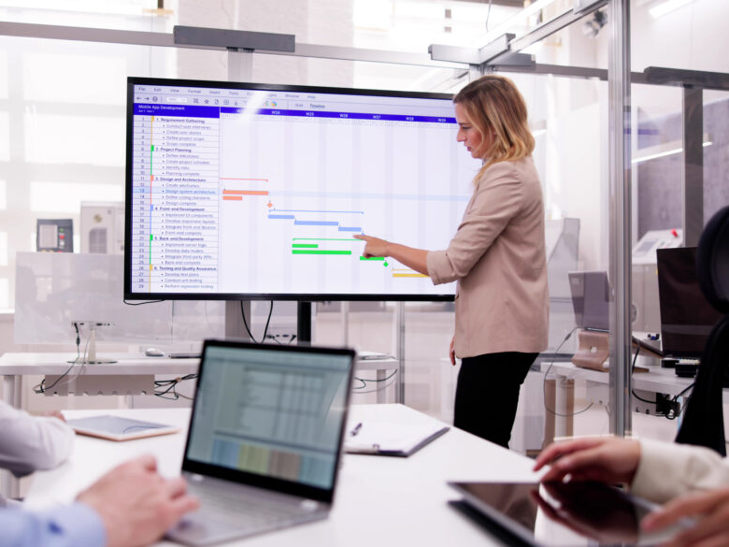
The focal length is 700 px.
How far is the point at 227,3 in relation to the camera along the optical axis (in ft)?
13.7

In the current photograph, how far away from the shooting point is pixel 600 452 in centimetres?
99

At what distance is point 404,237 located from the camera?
9.42ft

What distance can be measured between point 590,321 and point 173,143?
70.7 inches

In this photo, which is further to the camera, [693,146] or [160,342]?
[160,342]

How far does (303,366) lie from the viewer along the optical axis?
94cm

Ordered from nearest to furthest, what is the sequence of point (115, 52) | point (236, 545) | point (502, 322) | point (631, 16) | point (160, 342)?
point (236, 545)
point (502, 322)
point (631, 16)
point (160, 342)
point (115, 52)

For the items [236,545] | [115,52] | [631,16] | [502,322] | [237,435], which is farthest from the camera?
[115,52]

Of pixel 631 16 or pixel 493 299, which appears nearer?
pixel 493 299

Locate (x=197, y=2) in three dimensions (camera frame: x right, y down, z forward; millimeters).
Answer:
(-1001, -1625, 4125)

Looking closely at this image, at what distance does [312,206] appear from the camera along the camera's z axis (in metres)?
2.77

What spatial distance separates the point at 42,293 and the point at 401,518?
7.73ft

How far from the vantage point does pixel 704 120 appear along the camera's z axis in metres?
2.40

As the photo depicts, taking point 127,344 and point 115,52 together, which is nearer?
point 127,344

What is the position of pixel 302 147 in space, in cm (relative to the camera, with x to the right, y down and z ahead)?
(-25, -50, 276)

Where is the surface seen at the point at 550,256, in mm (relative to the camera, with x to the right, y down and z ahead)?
(903, -82, 3463)

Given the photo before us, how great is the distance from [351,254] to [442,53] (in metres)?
1.11

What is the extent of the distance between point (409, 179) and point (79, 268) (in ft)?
4.68

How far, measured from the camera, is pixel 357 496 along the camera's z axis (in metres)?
1.03

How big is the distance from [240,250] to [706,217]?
5.42 feet

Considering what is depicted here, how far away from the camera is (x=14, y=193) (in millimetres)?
4812

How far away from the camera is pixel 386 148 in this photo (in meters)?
2.84

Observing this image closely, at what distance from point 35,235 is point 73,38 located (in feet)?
4.87
